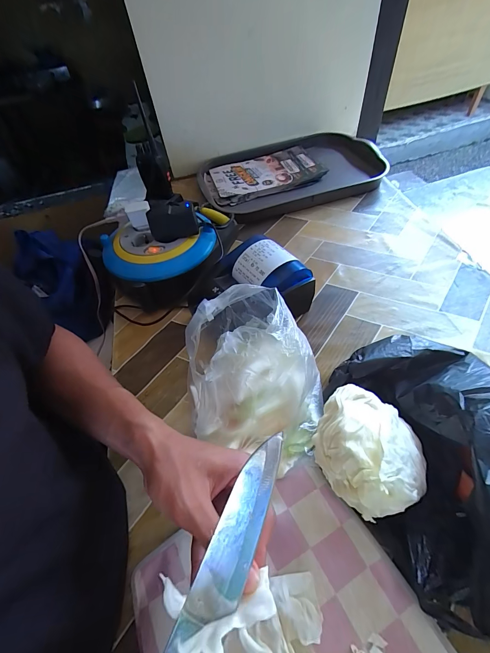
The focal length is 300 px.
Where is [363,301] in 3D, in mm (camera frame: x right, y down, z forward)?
(185, -38, 472)

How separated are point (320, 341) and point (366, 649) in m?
0.30

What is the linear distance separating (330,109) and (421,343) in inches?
29.83

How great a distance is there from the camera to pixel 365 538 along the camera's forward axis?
27.9 cm

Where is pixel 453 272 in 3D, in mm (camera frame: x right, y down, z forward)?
(342, -89, 497)

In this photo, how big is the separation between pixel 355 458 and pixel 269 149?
75.9cm

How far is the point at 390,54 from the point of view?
0.79 m

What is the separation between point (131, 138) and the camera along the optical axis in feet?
7.24

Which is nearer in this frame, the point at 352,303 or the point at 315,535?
the point at 315,535

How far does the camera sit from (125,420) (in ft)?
0.86

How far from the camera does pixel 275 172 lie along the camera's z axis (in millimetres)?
717

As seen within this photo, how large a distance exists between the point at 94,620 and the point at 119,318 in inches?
13.79

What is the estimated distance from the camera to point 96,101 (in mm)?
2121

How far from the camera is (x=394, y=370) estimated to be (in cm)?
35.5

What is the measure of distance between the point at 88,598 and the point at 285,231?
577 millimetres

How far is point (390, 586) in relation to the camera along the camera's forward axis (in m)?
0.26

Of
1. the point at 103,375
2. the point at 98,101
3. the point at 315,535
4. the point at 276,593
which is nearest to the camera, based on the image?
the point at 276,593

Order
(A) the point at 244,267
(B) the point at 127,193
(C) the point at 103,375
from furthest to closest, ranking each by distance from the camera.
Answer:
(B) the point at 127,193, (A) the point at 244,267, (C) the point at 103,375

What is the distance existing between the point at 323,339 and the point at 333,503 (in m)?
0.21

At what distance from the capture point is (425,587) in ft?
0.78

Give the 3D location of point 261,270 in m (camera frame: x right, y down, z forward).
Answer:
(0.021, -0.073, 0.396)

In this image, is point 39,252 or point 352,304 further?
point 39,252

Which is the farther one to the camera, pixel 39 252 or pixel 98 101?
pixel 98 101
